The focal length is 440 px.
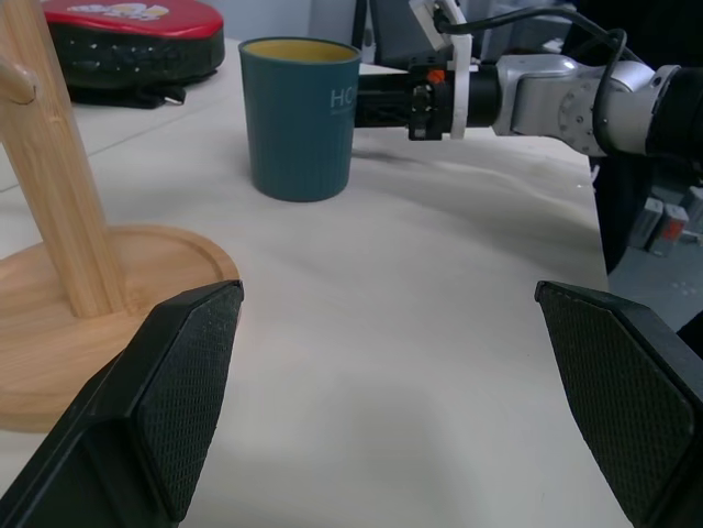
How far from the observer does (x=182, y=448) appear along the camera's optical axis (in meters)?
0.069

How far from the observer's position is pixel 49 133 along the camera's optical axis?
14.8cm

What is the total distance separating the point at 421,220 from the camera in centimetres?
30.9

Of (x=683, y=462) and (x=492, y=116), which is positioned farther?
(x=492, y=116)

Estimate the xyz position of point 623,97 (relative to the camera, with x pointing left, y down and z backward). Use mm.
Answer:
(-182, -112, -289)

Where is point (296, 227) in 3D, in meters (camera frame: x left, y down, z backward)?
(0.037, -0.025, -0.289)

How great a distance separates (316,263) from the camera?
25.8 cm

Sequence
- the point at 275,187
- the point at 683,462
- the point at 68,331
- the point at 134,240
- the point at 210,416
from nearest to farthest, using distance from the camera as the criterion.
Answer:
1. the point at 683,462
2. the point at 210,416
3. the point at 68,331
4. the point at 134,240
5. the point at 275,187

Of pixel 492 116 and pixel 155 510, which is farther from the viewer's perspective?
pixel 492 116

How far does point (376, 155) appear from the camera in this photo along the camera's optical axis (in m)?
0.392

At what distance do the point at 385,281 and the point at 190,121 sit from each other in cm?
29.1

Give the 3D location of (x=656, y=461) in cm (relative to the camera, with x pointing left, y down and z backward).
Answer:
(-4.5, 2.9, -6.3)

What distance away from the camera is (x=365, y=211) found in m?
0.312

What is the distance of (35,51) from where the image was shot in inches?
5.30

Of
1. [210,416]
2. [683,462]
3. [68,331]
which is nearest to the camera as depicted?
[683,462]

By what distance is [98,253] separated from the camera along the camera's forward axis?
0.180 metres

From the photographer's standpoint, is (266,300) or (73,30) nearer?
(266,300)

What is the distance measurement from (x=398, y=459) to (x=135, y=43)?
0.436 meters

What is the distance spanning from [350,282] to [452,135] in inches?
6.79

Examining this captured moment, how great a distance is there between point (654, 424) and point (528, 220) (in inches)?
11.10

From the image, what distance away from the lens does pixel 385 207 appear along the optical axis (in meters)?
0.319

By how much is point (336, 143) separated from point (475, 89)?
0.123 meters

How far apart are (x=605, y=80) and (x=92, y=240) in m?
0.321
